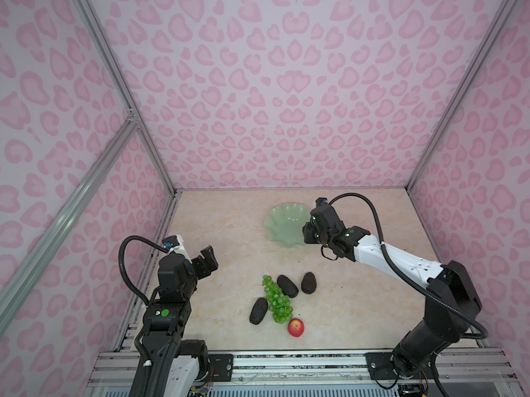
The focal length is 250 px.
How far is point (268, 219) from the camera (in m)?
1.055
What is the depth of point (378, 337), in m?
0.808
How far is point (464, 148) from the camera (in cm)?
92.2
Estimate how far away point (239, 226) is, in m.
1.096
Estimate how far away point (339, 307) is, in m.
0.868
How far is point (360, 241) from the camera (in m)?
0.600
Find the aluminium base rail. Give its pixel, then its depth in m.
(488, 373), 0.738 m
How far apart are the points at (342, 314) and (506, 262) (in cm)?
52.6
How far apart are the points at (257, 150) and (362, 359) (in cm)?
87.3
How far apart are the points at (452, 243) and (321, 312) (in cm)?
60.4
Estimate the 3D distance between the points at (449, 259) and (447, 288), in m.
0.685
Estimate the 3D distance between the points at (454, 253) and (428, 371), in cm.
47.1
